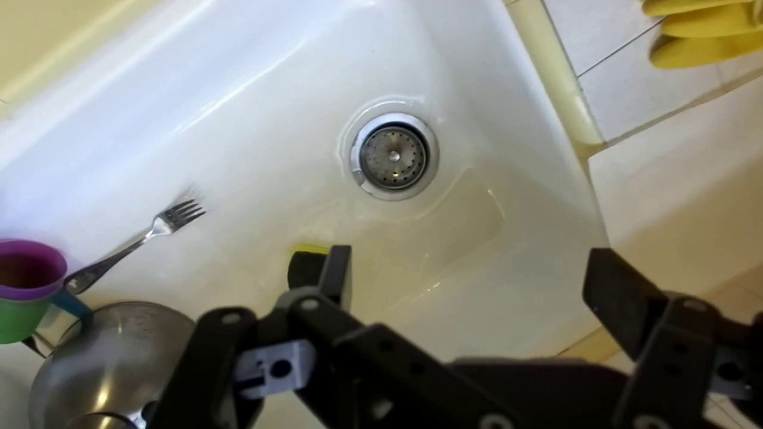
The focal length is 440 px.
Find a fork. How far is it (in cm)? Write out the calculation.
Location: (186, 212)
Edges: (65, 288), (197, 203)
Apparent size = sqrt((197 - 65)^2 + (288 - 203)^2) = 157 px
True size ≈ 19.6 cm
Depth = focal length * true size / apparent size = 440 * 19.6 / 157 = 54.9 cm
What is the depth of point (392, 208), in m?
0.558
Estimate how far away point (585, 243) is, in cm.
47.3
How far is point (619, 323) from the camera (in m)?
0.137
